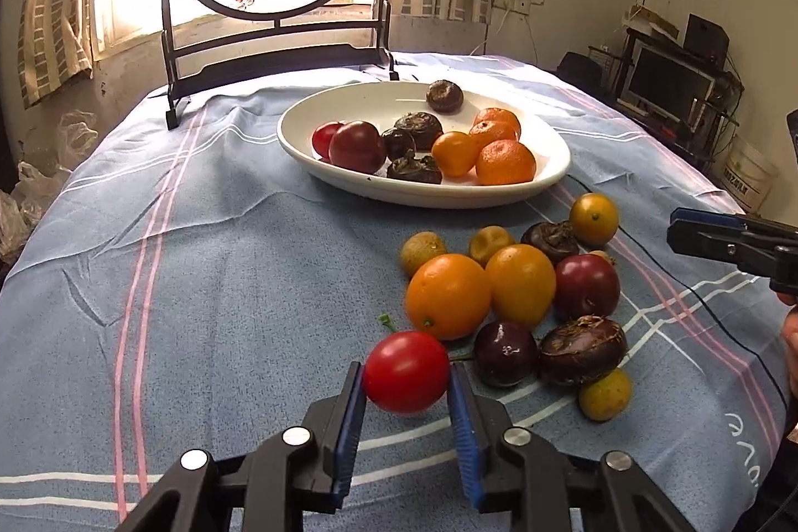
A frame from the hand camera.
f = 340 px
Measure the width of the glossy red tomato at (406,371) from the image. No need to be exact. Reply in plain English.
28 mm or so.
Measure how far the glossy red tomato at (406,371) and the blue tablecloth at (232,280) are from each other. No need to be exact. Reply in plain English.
They're about 123 mm apart.
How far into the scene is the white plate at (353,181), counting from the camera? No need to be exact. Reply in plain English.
Depth: 193 mm.
